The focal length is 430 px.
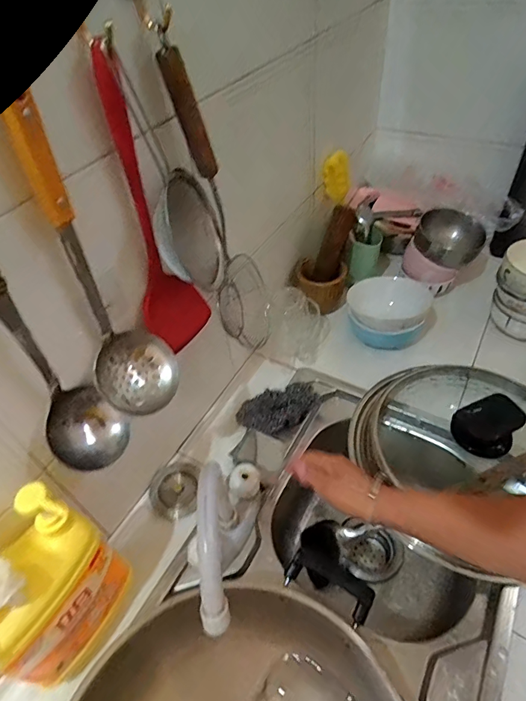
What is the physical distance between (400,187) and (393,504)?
77.3 centimetres

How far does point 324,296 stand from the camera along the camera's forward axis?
0.817 m

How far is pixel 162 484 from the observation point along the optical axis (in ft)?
2.094

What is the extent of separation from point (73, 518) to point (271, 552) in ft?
0.897

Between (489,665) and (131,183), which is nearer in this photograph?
(131,183)

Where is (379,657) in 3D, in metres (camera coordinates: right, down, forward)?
(0.137, 0.361, 0.505)

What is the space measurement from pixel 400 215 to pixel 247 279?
1.540ft

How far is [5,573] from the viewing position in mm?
371

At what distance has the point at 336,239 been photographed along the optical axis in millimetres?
842

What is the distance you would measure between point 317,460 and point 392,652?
0.777 feet

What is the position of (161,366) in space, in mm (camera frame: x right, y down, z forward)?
(-120, 19, 511)

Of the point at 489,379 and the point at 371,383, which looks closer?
the point at 489,379

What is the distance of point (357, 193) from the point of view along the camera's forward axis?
1.035 m

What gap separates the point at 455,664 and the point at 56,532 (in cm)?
45.4

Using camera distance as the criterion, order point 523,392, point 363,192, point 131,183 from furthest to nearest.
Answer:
point 363,192 → point 523,392 → point 131,183

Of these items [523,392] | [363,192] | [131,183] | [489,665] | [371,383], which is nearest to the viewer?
[131,183]

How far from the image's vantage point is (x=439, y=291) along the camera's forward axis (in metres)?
0.840

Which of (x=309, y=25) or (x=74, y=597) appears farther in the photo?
(x=309, y=25)

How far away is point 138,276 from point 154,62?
209 millimetres

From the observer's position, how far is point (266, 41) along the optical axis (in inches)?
30.71

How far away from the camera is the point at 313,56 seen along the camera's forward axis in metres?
0.662

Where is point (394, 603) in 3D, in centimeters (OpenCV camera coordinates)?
(20.3, 39.1, 66.5)

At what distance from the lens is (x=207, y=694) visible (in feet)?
1.893
